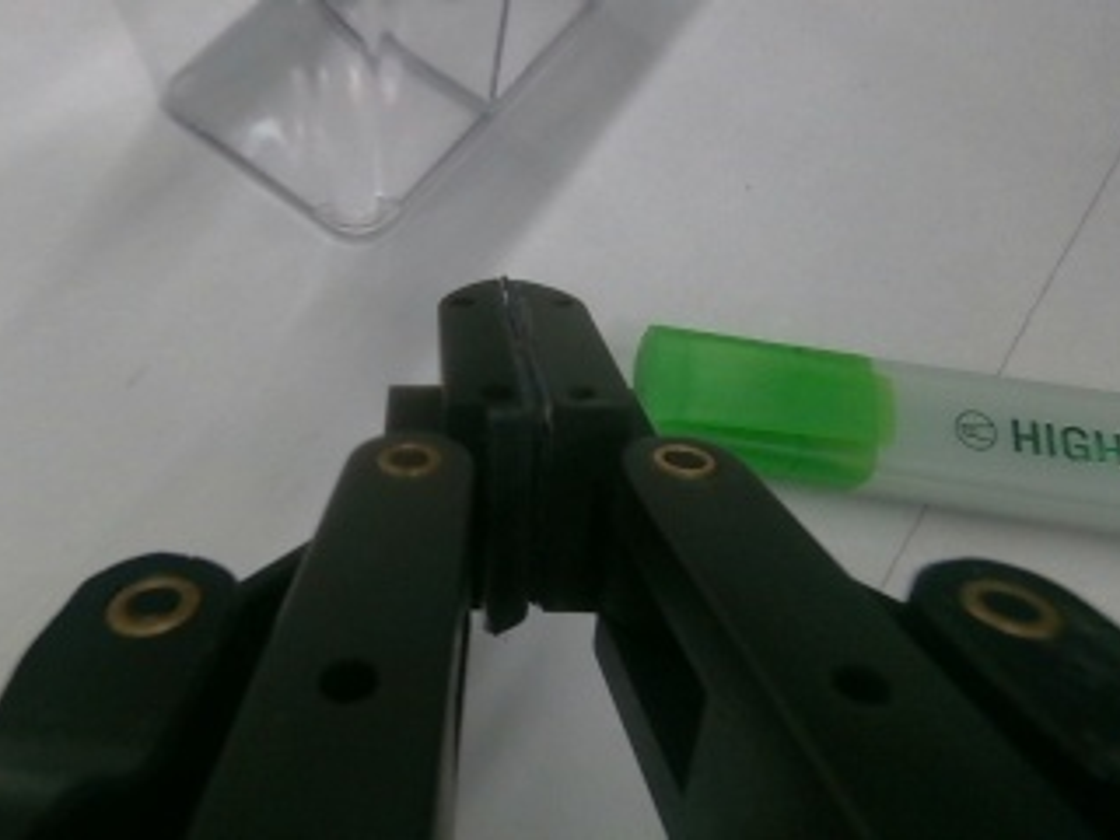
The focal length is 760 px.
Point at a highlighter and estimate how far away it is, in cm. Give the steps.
Position in the image: (974, 442)
Edge pixels: (906, 499), (926, 367)
Apparent size = sqrt((926 - 906)**2 + (499 - 367)**2) = 134 px
Actual size ~ 2.3 cm
Depth = focal length * actual size / apparent size = 760 * 2.3 / 134 = 13.0 cm
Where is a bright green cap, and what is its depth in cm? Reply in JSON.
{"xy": [789, 404], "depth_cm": 12.7}
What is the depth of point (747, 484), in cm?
7.7
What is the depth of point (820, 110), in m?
0.16
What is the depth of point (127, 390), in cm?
13.8
